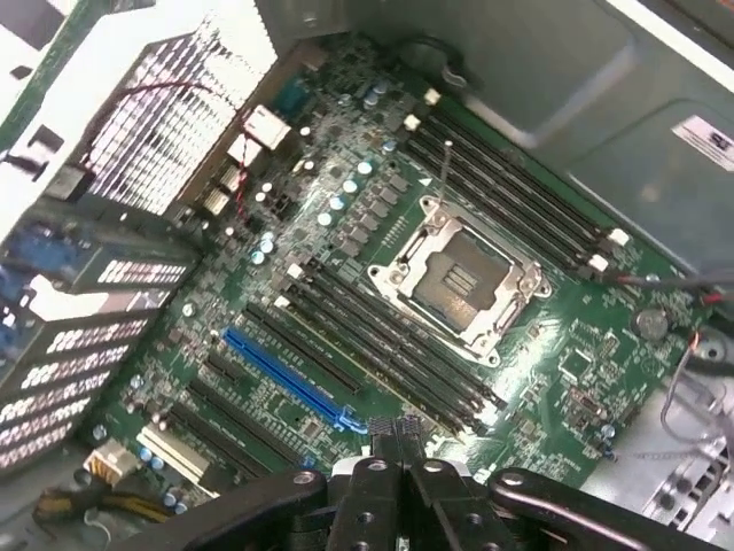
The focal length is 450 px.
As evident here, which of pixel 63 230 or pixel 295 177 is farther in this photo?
pixel 295 177

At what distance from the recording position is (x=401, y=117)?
0.959 ft

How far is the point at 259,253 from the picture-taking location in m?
0.288

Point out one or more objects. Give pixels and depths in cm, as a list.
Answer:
- motherboard (379, 299): 29.3 cm
- empty CPU socket (459, 276): 29.1 cm

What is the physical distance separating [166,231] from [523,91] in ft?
0.728

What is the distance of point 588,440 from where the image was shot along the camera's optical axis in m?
0.291

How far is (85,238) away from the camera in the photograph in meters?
0.187

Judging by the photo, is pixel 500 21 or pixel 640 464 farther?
pixel 640 464

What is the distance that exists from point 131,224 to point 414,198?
0.547 feet

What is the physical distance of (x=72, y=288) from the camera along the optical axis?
190 millimetres

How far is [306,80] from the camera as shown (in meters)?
0.292

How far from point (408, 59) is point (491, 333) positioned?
18.3cm

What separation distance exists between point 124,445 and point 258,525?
0.864 feet

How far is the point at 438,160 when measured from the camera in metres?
0.292

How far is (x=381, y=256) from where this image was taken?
0.294m

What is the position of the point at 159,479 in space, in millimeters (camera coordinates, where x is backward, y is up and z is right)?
(-297, -131, -137)

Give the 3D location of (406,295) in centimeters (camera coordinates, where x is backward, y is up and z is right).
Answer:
(-28.9, -0.9, 2.6)

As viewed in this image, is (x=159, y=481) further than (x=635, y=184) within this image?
Yes
